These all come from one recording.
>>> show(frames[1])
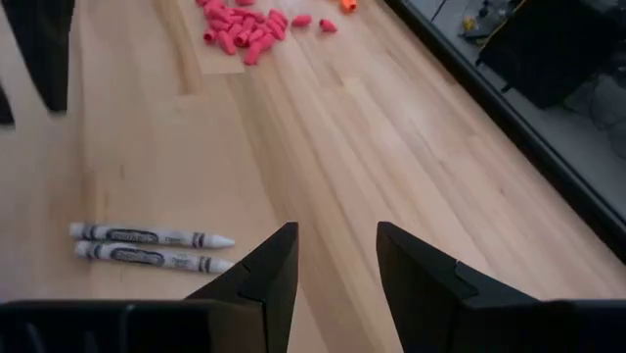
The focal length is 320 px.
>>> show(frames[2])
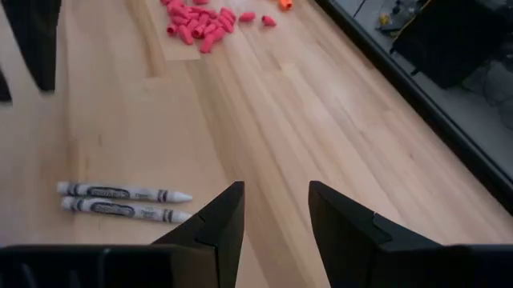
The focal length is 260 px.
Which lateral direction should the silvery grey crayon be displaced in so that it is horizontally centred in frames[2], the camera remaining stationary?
Right.

